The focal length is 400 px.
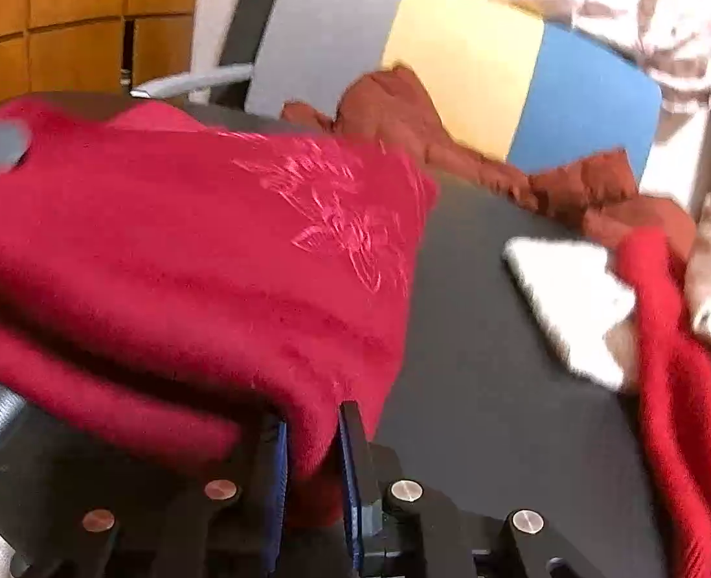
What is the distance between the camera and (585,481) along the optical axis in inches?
7.32

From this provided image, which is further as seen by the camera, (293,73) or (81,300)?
(293,73)

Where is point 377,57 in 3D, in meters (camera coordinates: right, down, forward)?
(0.074, -0.612, 0.930)

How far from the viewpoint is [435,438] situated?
0.194 meters

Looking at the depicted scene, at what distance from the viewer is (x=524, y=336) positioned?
0.279 metres

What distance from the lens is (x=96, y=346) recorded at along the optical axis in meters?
0.094

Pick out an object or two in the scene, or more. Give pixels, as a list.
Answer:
- red sweater (181, 254)

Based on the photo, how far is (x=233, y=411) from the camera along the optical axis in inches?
4.32

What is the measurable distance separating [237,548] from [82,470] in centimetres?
12.7

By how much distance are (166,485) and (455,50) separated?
1.066 m

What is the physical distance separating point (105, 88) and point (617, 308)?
4.803 ft

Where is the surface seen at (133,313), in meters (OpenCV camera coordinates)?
(-0.058, 0.006, 0.094)

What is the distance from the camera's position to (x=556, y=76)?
2.691 ft

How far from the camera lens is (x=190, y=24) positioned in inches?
49.27

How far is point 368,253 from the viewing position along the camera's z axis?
0.166 metres

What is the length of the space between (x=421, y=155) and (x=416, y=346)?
1.647 feet

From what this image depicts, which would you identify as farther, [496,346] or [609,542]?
[496,346]

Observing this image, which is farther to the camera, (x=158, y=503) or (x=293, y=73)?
(x=293, y=73)
